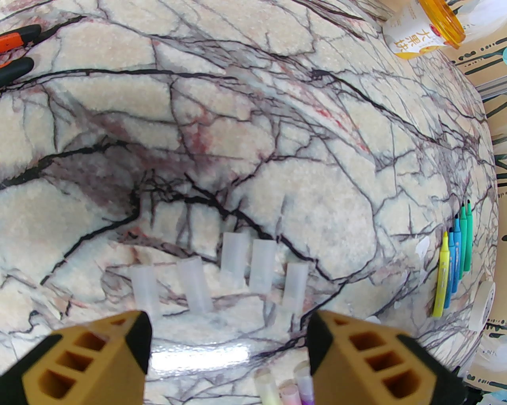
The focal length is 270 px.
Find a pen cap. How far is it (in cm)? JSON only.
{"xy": [191, 272], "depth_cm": 16.3}
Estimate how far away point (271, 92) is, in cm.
19.1
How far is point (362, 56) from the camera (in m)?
0.23
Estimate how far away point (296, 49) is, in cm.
20.4
